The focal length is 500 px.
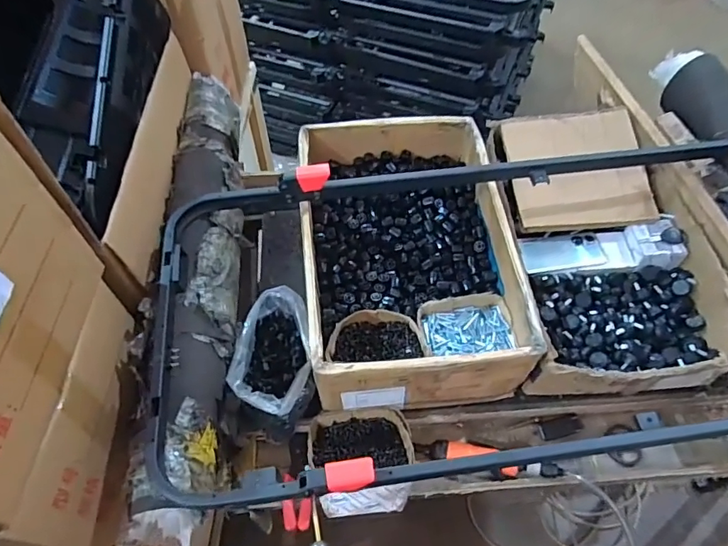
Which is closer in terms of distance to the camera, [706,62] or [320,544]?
[320,544]

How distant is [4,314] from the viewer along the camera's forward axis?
0.51 metres

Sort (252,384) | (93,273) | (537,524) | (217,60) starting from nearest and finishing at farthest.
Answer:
(93,273), (252,384), (217,60), (537,524)

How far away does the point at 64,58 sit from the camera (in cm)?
81.7

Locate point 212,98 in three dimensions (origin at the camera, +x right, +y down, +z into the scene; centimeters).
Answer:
(-30.5, -34.7, 103.8)

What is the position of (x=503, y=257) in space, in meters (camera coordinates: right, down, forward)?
(0.239, -0.024, 0.862)

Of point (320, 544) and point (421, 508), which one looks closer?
point (320, 544)

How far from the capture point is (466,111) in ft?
5.02

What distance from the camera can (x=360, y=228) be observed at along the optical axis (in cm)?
97.4

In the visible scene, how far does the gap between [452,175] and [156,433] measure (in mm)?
687

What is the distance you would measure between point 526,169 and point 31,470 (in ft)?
2.76

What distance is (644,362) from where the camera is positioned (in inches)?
32.27

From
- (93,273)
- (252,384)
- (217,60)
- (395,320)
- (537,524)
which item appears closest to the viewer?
(93,273)

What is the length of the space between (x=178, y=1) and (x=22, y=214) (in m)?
0.63

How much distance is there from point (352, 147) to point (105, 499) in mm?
754

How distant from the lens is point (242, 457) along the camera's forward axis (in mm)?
830

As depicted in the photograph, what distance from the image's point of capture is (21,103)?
747 millimetres

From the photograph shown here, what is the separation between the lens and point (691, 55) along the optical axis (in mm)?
1138

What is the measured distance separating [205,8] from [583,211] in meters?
0.85

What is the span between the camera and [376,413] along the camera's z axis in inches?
31.57

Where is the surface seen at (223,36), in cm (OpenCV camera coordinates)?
(-31.7, -52.8, 117.3)

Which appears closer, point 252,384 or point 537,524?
point 252,384

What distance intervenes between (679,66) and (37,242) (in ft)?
4.26
